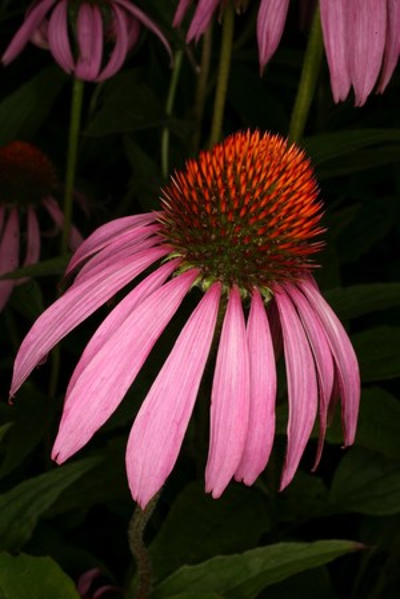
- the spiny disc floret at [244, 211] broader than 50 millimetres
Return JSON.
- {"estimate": false}
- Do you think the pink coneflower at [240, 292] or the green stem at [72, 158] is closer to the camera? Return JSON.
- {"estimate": "pink coneflower"}
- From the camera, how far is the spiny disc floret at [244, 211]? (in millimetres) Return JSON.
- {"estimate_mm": 395}
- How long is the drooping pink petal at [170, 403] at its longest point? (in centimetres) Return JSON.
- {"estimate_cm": 4.7}
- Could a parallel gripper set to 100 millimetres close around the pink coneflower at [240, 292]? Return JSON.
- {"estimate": true}
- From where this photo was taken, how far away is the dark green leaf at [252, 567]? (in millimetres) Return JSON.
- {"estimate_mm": 376}
